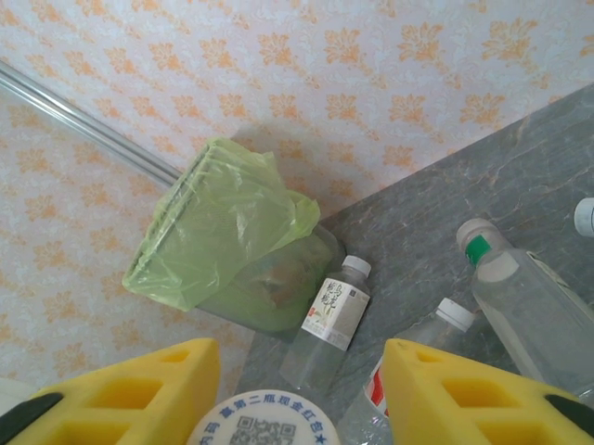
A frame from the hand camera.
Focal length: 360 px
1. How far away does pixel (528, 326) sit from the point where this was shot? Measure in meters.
0.256 m
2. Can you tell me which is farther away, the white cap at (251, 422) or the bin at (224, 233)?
the bin
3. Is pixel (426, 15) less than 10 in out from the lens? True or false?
false
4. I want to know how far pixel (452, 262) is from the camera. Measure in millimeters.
423 mm
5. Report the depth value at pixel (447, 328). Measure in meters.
0.337 m
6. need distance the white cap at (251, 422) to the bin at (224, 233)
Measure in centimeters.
41.2 cm
